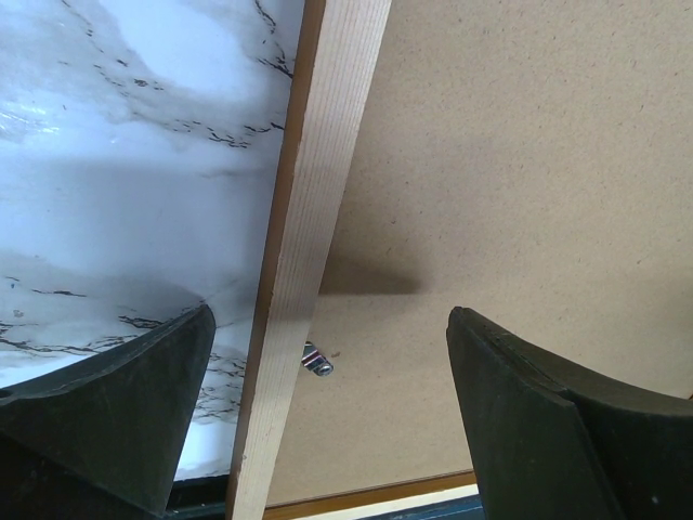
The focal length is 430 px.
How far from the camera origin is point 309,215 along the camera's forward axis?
0.386 feet

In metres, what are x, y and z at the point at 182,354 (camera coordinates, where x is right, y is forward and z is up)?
(-0.048, 0.121, -0.026)

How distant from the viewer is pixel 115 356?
0.316ft

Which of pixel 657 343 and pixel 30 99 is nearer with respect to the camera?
pixel 30 99

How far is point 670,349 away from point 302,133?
0.27 meters

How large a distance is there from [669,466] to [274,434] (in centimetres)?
14.6

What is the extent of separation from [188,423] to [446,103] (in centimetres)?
12.2

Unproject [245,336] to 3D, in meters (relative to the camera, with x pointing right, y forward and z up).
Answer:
(-0.040, 0.163, -0.027)

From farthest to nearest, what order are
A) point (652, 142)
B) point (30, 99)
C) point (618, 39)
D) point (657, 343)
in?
point (657, 343) → point (652, 142) → point (618, 39) → point (30, 99)

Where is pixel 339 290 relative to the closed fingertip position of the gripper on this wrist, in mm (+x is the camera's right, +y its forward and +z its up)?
(3, 4, 10)

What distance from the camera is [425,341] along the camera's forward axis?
0.18 metres

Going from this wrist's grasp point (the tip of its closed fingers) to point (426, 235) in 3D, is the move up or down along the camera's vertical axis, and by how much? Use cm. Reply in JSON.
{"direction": "up", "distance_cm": 2.9}

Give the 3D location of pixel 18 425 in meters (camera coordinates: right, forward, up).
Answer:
(-0.048, 0.061, -0.023)

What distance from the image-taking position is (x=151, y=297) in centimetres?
14.1

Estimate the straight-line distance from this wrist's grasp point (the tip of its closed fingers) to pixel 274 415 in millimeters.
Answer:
48

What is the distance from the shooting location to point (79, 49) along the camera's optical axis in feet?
0.32

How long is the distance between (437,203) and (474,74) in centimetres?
4.1

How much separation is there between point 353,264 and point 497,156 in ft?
0.20

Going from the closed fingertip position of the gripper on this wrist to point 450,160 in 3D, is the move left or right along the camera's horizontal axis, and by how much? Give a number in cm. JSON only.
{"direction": "right", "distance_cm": 3.9}

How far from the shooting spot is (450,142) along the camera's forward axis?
5.22 inches

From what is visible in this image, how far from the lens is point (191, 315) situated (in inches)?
5.16

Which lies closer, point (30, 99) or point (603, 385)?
point (603, 385)

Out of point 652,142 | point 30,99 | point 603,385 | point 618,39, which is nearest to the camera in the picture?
point 603,385

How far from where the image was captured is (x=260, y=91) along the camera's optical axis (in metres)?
0.12

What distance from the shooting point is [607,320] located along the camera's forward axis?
0.712 ft

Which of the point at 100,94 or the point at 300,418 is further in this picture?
the point at 300,418
